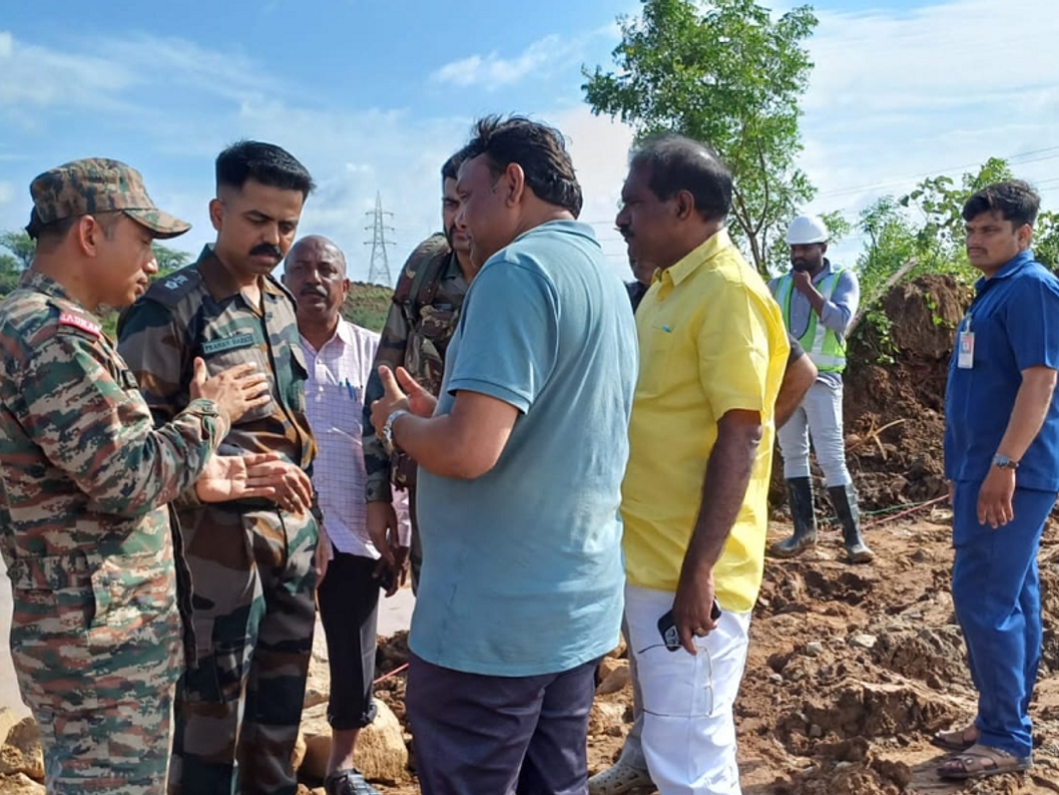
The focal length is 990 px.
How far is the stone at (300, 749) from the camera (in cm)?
372.2
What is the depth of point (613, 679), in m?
4.69
